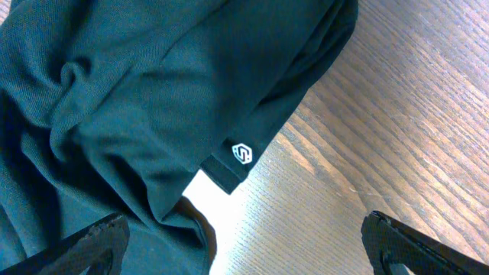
[request] How far off is the dark garment seen at (147, 83) from the hand's fingertips?
(a) 0.13 meters
(b) 0.07 meters
(c) 0.26 meters
(d) 0.04 meters
[reply] a
[request] After going 0.063 meters forward, am I still short of the small white logo seen at (241, 151)?
(a) No
(b) Yes
[reply] b
